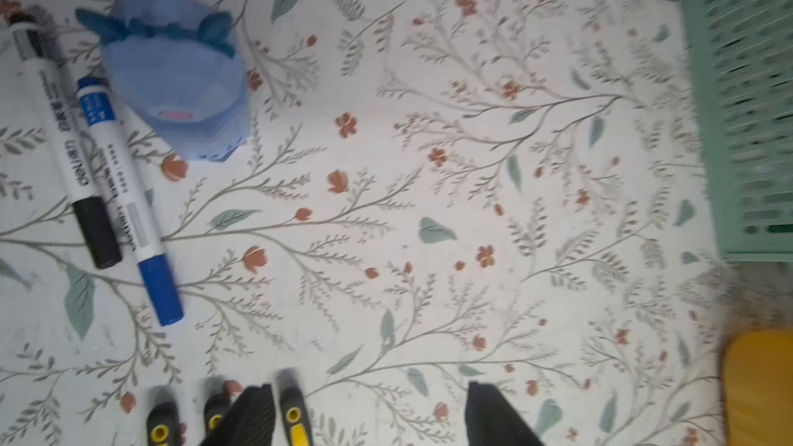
The distance from the camera to the blue marker at (128, 201) is 20.3 cm.
The horizontal and vertical correction to target the mint-green book organiser at (779, 12) is 34.0 cm right and 8.4 cm up.
To line up with the blue marker at (128, 201), the gripper must shift left.
The range from the camera to the mint-green book organiser at (779, 12) is 29.3 cm.
